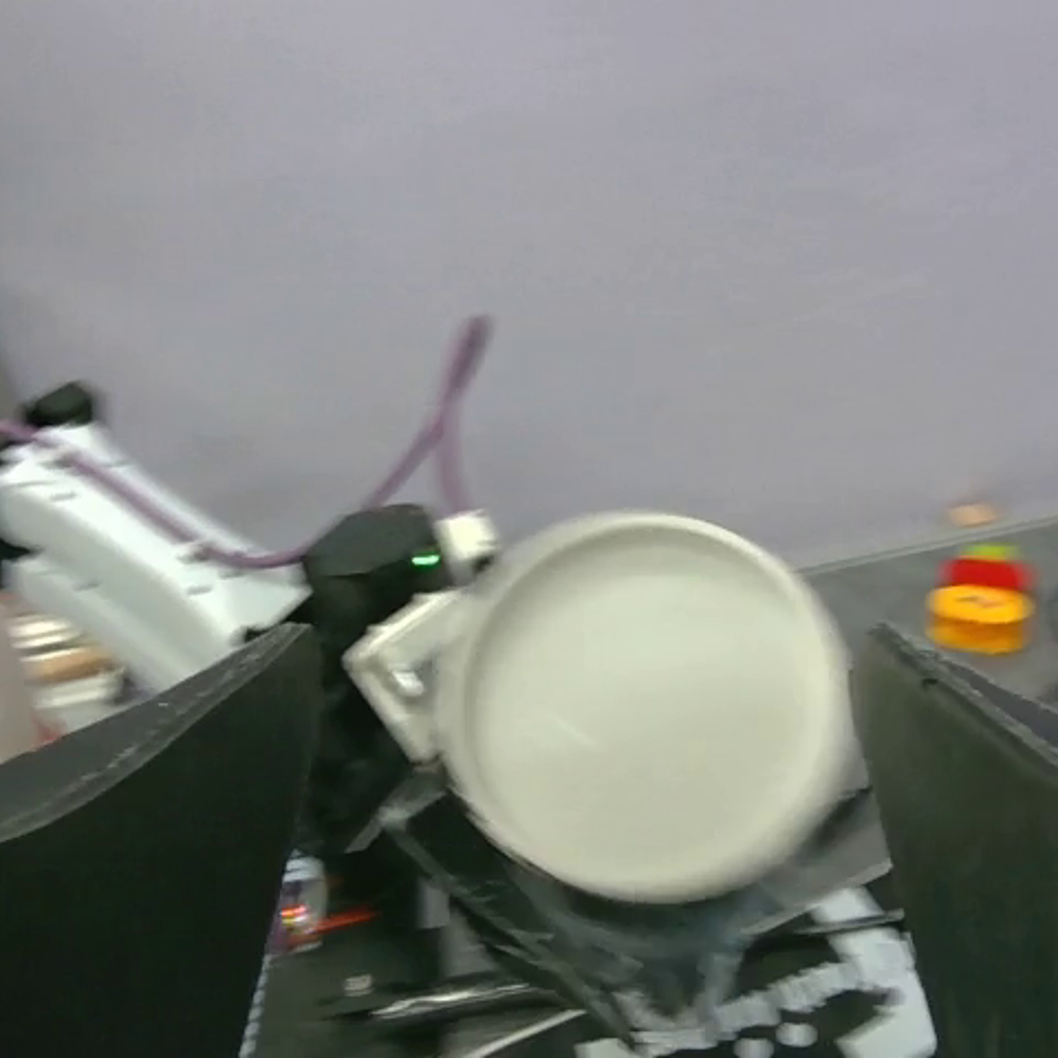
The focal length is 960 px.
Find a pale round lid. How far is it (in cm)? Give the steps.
Pixel: (642, 693)
Edge pixels: (644, 514), (644, 900)
Span in the image = 900 - 514 = 386 px
True span ~ 6.7 cm
Depth = focal length * true span / span in the image = 960 * 6.7 / 386 = 16.7 cm
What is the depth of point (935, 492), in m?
0.910
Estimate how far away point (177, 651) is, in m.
0.521
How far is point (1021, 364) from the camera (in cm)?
84.1
